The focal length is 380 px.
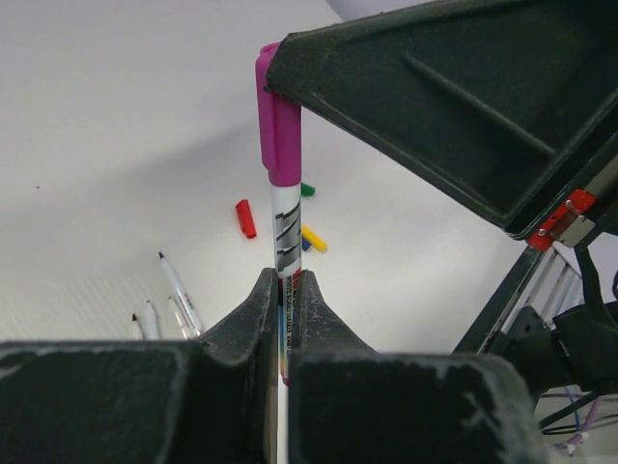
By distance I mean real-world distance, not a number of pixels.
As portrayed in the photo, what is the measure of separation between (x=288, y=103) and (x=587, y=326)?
433 mm

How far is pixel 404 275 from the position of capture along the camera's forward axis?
46.8cm

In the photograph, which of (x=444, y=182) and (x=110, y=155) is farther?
(x=110, y=155)

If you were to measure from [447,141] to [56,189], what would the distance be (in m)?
0.332

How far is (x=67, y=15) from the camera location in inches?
16.23

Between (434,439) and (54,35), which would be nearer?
(434,439)

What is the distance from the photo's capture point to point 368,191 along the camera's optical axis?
51.2 centimetres

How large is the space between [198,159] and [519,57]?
1.164 ft

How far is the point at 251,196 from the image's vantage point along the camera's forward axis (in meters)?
0.414

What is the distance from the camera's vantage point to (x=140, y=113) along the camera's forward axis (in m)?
0.397

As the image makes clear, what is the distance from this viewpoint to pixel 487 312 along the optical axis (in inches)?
20.21

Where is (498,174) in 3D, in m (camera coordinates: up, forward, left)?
(0.017, 0.105, -0.053)

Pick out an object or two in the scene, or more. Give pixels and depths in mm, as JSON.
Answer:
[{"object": "grey-silver pen", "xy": [286, 232], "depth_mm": 134}, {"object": "magenta cap", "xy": [278, 135], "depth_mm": 117}]

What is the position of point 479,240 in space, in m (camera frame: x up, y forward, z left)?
(-0.009, 0.586, -0.267)

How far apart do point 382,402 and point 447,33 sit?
94mm

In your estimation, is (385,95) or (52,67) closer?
(385,95)

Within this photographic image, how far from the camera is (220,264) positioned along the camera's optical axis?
14.09 inches

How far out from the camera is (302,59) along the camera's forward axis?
9.7cm
